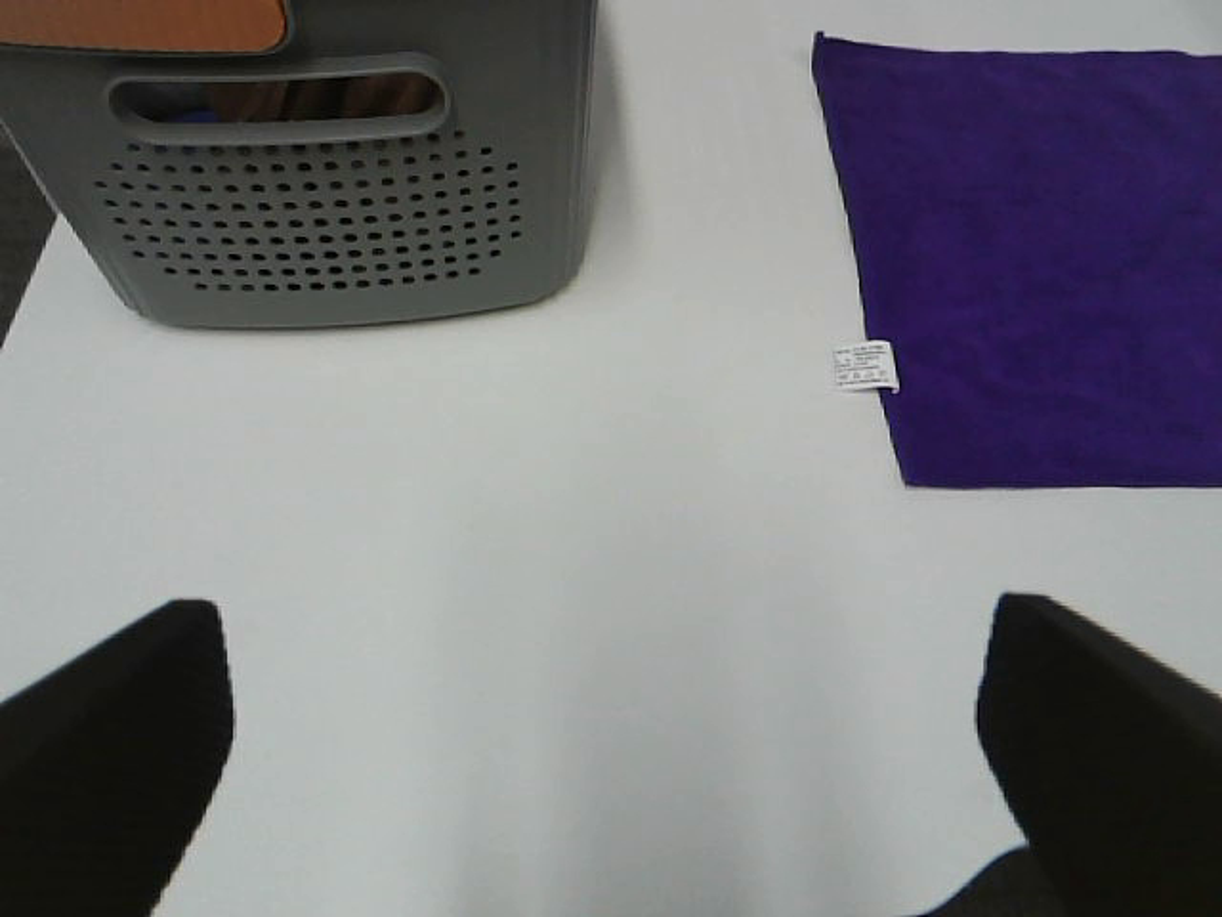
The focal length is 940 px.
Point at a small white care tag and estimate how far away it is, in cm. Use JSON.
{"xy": [863, 363], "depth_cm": 46.1}
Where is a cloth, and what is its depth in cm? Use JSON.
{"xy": [1033, 195], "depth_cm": 53.3}
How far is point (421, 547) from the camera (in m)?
0.398
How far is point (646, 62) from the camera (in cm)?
59.1
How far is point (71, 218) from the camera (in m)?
0.393
